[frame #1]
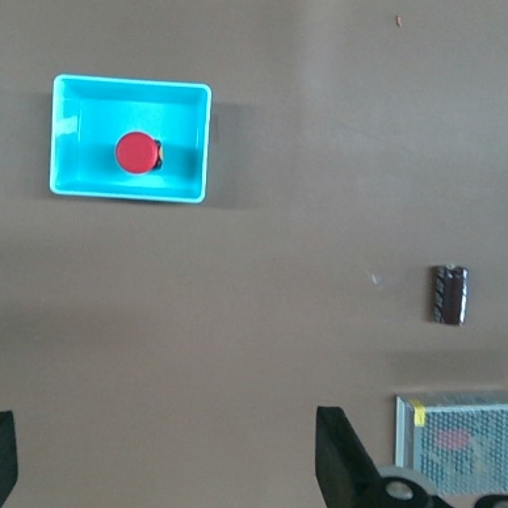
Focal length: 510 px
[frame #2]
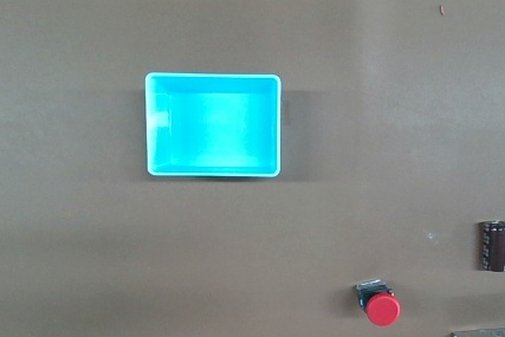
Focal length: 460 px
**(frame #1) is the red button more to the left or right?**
left

